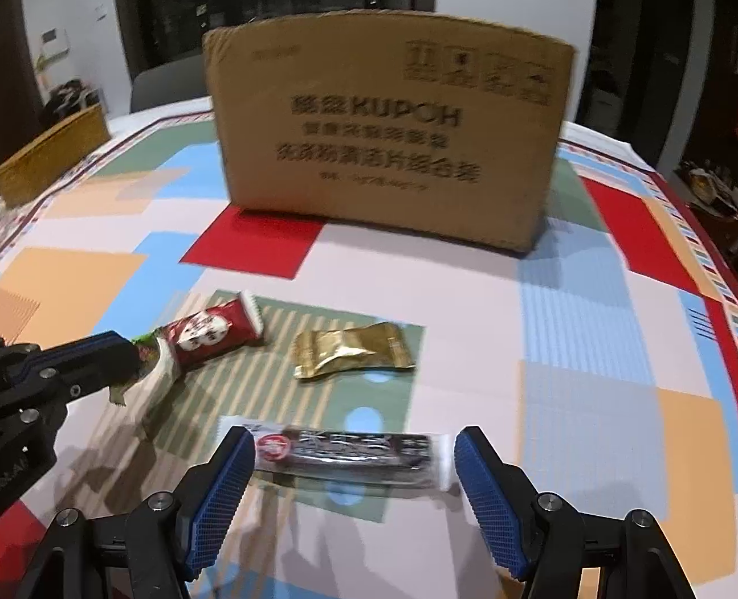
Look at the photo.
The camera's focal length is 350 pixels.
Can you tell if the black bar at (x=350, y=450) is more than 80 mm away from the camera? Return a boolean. True
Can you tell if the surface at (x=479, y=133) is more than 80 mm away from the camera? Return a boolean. True
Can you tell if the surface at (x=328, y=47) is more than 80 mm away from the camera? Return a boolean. True
